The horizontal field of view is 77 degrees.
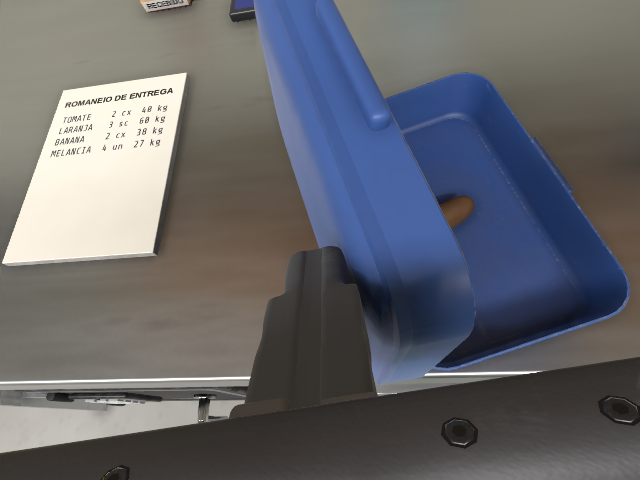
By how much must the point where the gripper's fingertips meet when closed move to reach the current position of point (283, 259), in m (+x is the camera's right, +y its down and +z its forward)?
(-0.030, 0.004, 0.176)

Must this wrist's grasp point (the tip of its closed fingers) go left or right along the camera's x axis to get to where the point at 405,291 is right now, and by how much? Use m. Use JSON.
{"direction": "right", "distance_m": 0.025}

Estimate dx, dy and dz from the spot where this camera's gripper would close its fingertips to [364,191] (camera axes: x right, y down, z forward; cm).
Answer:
(1.4, -2.8, -2.2)

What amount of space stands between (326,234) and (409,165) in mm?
63

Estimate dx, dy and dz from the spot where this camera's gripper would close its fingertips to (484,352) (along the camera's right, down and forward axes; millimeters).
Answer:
(107, 61, 109)

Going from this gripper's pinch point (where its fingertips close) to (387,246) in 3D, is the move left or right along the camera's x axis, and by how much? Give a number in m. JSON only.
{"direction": "right", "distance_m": 0.020}

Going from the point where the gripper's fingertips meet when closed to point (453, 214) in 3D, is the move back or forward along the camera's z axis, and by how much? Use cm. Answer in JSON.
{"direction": "forward", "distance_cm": 14.1}

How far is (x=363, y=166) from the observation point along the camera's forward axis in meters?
0.133

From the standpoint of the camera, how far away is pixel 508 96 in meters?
0.357

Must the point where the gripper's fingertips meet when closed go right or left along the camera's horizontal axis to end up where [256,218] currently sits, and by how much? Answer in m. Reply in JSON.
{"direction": "left", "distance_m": 0.055}

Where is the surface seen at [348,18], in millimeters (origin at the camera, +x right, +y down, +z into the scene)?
(31, -239, 435)

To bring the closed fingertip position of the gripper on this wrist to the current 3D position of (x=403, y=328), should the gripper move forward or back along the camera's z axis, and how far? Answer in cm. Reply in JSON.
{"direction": "back", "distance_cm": 3.2}

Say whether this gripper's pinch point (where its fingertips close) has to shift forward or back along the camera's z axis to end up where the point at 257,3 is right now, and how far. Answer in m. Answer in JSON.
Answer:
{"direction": "forward", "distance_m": 0.042}

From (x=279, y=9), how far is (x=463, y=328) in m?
0.150

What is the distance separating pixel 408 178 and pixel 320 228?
0.273 ft

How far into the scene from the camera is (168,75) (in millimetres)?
435

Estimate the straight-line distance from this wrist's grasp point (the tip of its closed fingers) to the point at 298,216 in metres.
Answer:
0.194

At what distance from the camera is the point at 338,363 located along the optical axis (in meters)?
0.089

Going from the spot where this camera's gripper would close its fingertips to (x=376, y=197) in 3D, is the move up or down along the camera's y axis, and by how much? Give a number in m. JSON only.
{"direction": "up", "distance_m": 0.025}

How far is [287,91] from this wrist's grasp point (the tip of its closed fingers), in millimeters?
79
